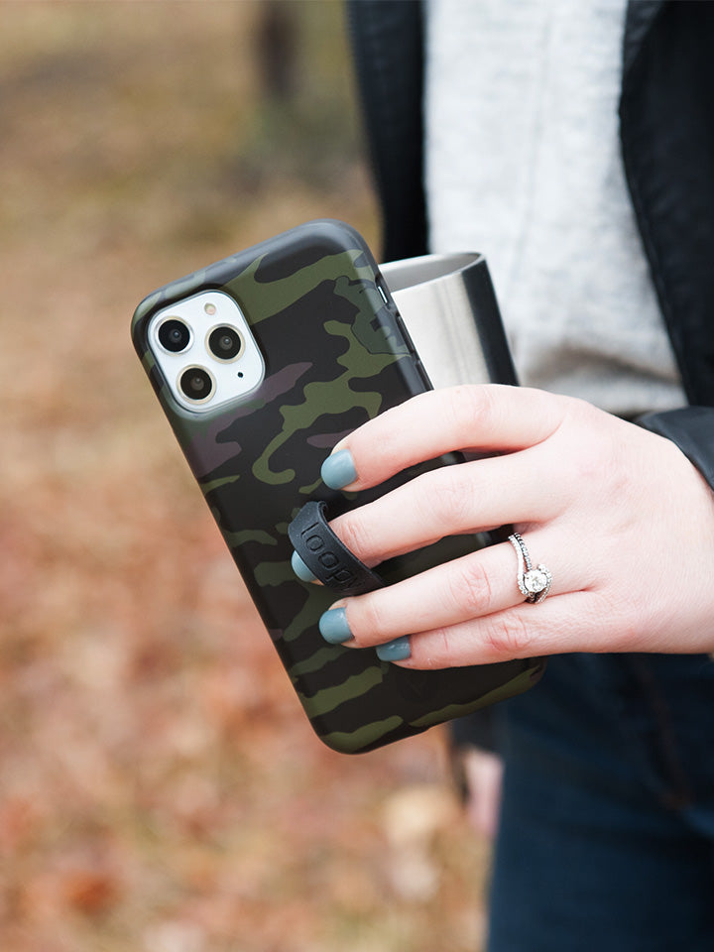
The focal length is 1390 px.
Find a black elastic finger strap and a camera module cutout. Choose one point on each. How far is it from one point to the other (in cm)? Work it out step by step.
Black elastic finger strap: pixel (328, 553), depth ≈ 38.0 cm
Camera module cutout: pixel (205, 351), depth ≈ 40.8 cm
Offset across the image ≈ 6.8 cm
Depth offset = 40.8 - 38.0 = 2.8 cm
Total distance = sqrt(offset across the image^2 + depth offset^2) = sqrt(6.8^2 + 2.8^2) = 7.4 cm
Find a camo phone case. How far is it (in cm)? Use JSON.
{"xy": [283, 463], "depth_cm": 40.5}
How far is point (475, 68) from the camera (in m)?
0.488
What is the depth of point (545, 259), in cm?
46.9
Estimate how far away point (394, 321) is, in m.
0.399
